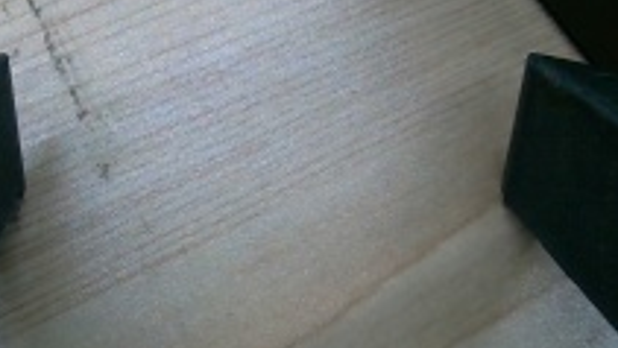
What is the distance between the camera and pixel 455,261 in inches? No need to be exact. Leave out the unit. 4
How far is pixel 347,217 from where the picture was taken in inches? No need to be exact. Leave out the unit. 4
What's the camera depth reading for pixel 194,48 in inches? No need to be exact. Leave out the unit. 4
